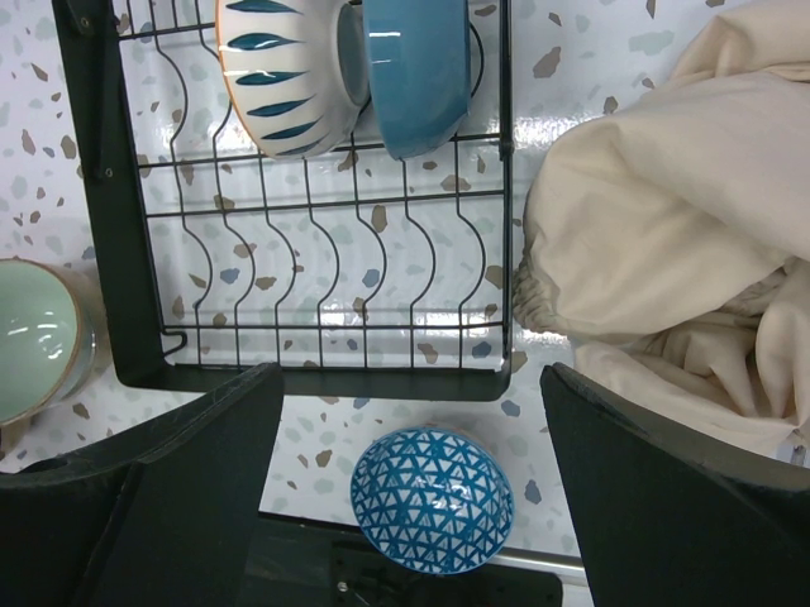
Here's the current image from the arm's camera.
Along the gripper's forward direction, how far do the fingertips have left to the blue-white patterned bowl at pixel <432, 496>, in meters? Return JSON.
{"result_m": 0.060}

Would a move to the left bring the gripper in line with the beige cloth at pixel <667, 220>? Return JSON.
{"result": false}

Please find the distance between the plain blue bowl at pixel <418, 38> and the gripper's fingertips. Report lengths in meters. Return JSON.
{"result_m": 0.168}

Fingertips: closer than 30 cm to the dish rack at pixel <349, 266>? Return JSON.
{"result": true}

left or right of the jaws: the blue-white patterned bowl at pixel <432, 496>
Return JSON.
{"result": "right"}

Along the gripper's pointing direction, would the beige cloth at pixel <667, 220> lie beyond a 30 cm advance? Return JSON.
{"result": false}

